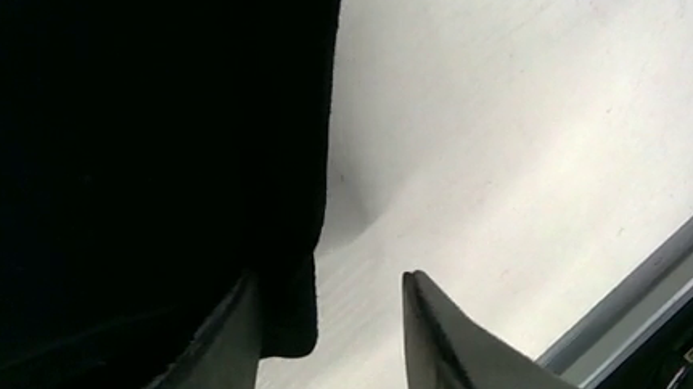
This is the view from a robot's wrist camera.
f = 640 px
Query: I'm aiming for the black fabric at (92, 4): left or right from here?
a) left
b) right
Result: a)
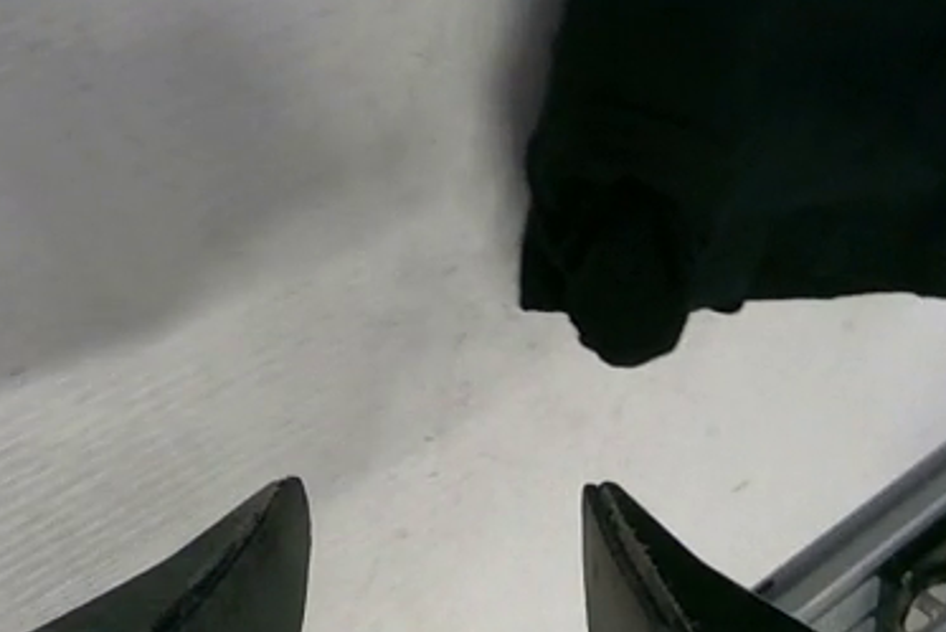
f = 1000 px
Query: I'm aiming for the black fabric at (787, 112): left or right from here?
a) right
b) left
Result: a)
